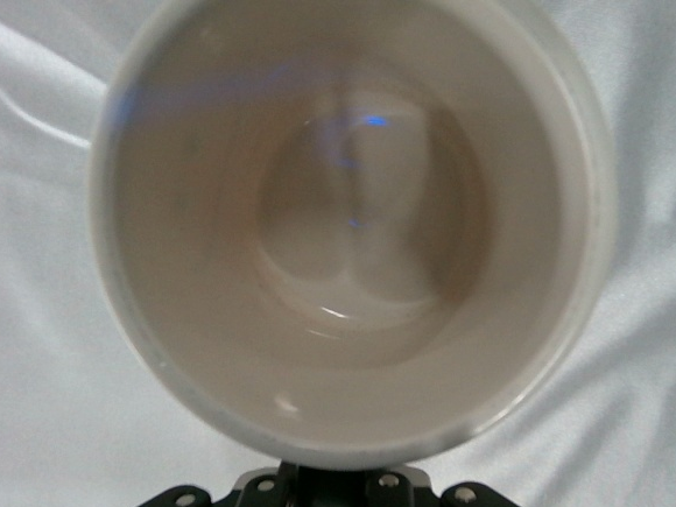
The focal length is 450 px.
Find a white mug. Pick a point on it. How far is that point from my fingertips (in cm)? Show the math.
Where the fingertips would meet: at (340, 445), depth ≈ 16.4 cm
White mug: at (352, 197), depth ≈ 16.6 cm
Forward = object depth - fingertip depth = 16.6 - 16.4 = 0.2 cm
Right of the fingertips ≈ 0.4 cm
Down from the fingertips ≈ -9.1 cm
Total distance = √(forward² + right² + down²) = √(0.2² + 0.4² + (-9.1)²) = 9.1 cm
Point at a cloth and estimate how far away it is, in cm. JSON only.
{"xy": [621, 453], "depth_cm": 19.6}
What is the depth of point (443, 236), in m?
0.167
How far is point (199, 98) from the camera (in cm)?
17.4
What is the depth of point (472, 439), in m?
0.192
